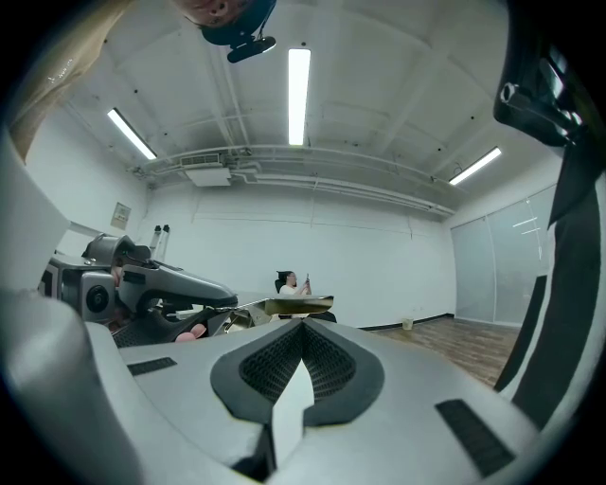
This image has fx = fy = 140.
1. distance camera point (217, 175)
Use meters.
2.30 m.
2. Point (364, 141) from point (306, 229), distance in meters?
2.22 m.
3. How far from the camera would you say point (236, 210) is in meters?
2.70 m.
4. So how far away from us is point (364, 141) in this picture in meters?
2.44 m.
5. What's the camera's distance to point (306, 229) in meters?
2.74 m.
